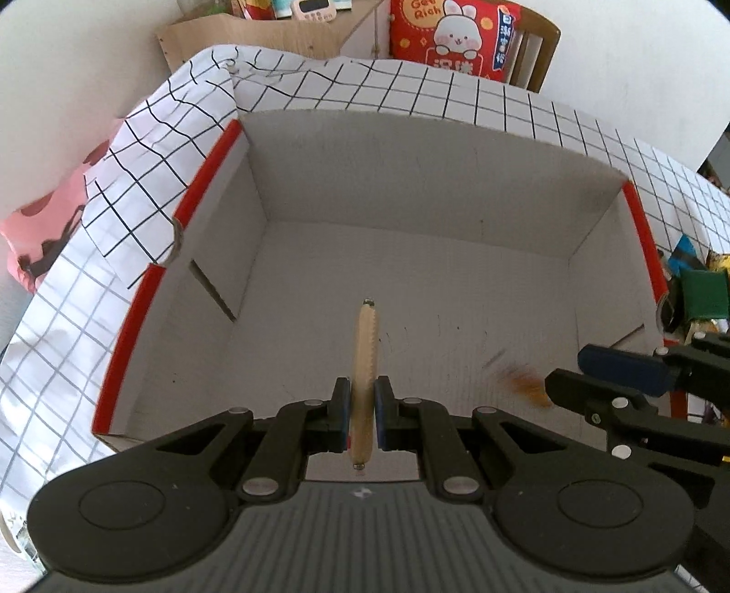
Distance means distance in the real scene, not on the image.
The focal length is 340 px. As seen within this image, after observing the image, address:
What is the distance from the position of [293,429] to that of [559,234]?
0.821ft

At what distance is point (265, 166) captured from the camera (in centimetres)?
23.1

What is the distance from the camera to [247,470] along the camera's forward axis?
6.4cm

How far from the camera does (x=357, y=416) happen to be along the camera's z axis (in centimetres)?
12.1

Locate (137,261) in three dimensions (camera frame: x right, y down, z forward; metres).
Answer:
(-0.210, -0.040, 0.269)

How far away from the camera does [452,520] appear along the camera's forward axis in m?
0.050

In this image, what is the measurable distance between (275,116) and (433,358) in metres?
0.196

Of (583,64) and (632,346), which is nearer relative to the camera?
(632,346)

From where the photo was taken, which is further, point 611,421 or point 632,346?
point 632,346

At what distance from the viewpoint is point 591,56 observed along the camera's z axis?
2.143ft

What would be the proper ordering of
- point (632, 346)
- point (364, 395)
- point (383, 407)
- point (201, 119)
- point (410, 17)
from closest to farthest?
1. point (383, 407)
2. point (364, 395)
3. point (632, 346)
4. point (201, 119)
5. point (410, 17)

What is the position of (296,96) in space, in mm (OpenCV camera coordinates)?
(-83, -267, 376)

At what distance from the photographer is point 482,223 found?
250 millimetres

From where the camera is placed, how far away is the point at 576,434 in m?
0.200

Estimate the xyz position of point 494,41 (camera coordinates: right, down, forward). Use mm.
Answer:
(355, -698, 657)

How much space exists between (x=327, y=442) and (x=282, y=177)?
206 millimetres

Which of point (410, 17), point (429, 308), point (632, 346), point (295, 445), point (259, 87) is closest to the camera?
point (295, 445)

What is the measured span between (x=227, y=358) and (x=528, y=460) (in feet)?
0.713

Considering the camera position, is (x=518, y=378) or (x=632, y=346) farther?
(x=518, y=378)

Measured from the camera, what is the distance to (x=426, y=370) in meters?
0.228

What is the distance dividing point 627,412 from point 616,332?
121 mm

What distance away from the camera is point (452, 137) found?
19.3cm

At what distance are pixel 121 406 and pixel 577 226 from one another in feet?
1.035
